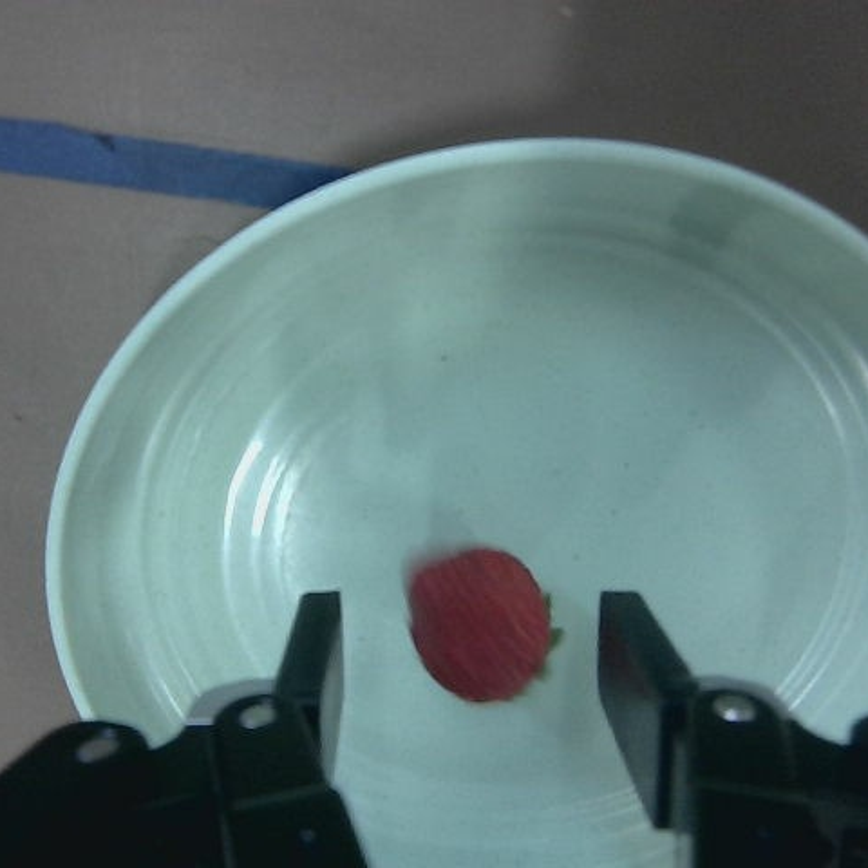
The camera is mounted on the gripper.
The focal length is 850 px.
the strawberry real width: 33 millimeters
